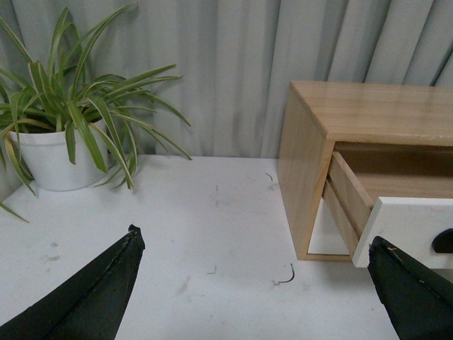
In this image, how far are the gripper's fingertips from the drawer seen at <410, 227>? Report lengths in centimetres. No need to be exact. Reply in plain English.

The Euclidean distance from the gripper fingertips to the drawer seen at <410, 227> is 21 cm.

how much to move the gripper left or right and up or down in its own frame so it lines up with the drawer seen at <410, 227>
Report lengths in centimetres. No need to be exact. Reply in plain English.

Aligning the claw with the drawer seen at <410, 227> in the gripper's frame takes 15 cm to the right and 9 cm down.

